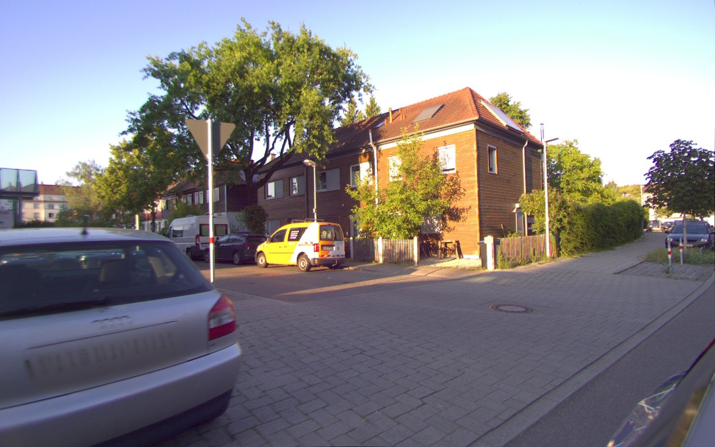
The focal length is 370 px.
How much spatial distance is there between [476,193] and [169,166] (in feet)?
60.9

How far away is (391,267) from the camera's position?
13.6 meters

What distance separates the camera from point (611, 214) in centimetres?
1998

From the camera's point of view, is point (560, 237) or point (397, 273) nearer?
point (397, 273)

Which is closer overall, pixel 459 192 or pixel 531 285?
pixel 531 285

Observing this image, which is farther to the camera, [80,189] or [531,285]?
[80,189]

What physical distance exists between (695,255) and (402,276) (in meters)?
11.2

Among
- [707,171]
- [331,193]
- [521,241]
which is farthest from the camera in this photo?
[331,193]

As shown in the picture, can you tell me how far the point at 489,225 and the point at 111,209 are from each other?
128ft

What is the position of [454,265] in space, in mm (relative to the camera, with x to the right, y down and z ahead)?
(3556, 1565, 12971)

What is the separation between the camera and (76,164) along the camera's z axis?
63121 millimetres

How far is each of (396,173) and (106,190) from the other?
110 ft

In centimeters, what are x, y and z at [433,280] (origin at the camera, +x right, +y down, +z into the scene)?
(218, 160, 1001)

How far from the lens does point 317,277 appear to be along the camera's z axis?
11278mm

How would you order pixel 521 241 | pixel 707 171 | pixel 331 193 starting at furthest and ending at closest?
1. pixel 331 193
2. pixel 707 171
3. pixel 521 241

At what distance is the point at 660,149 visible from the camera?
1599 cm

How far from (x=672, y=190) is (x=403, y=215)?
11.4 metres

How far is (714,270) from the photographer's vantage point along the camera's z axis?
11043 millimetres

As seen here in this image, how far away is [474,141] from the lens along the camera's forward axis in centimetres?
1660

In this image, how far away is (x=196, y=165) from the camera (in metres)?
21.1

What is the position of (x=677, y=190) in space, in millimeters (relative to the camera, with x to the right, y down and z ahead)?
(13181, -1115, 14996)

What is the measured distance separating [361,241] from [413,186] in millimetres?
3648

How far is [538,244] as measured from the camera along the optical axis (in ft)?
47.0
